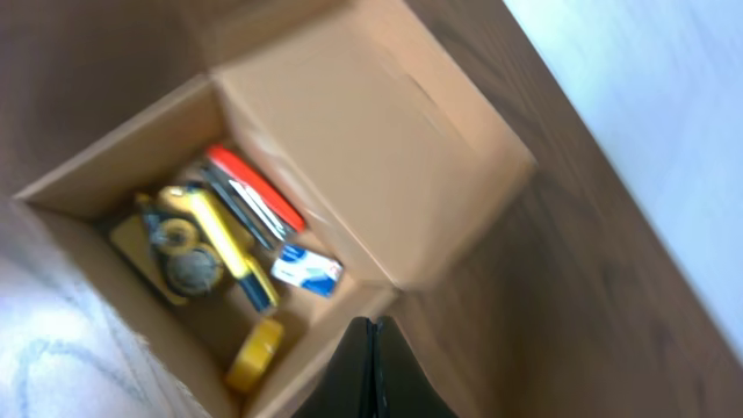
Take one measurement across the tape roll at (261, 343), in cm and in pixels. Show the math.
Actual size: about 2.2 cm
Edge pixels: (242, 348), (268, 362)
Apparent size = sqrt((268 - 242)^2 + (362 - 348)^2) = 30 px
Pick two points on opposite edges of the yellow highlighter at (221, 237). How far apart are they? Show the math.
Actual size: about 11.9 cm
Edge pixels: (185, 187), (273, 307)
Apparent size = sqrt((273 - 185)^2 + (307 - 187)^2) = 149 px
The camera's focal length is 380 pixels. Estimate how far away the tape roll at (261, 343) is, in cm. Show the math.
Depth = focal length * actual size / apparent size = 380 * 2.2 / 30 = 27.9 cm
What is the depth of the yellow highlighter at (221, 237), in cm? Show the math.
Depth = focal length * actual size / apparent size = 380 * 11.9 / 149 = 30.3 cm
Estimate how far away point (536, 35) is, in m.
0.45
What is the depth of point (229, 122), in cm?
31.0
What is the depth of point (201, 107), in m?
0.27
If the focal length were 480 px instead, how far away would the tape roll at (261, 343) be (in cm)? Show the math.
Depth = focal length * actual size / apparent size = 480 * 2.2 / 30 = 35.2 cm
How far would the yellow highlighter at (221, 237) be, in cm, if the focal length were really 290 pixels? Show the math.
Depth = focal length * actual size / apparent size = 290 * 11.9 / 149 = 23.2 cm
